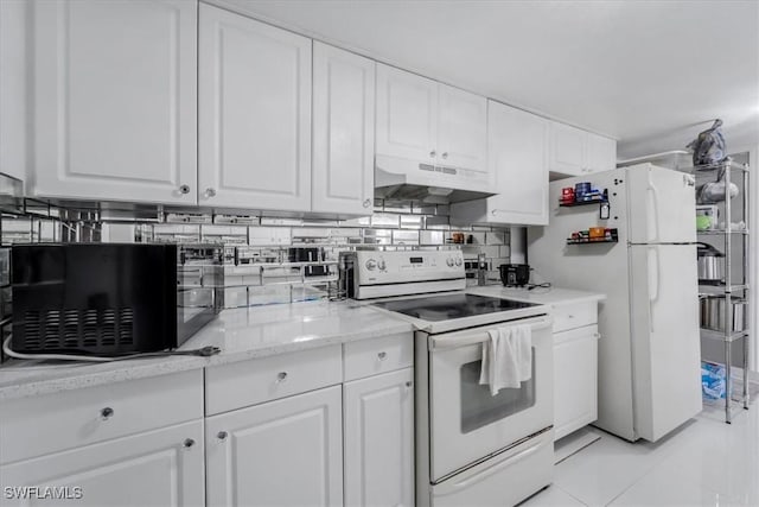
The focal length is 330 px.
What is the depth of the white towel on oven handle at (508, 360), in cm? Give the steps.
Edges: (497, 327), (497, 394)
Real span ≈ 30.0 cm
Span in the image = 394 − 327 = 67 px
Distance = focal length × real span ÷ span in the image = 330 × 30.0 ÷ 67 = 147.8 cm
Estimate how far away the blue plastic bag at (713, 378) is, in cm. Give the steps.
Edges: (713, 363), (714, 400)
Real span ≈ 29.9 cm
Span in the image = √((714 − 713)² + (400 − 363)²) = 37 px
Distance = focal length × real span ÷ span in the image = 330 × 29.9 ÷ 37 = 266.7 cm
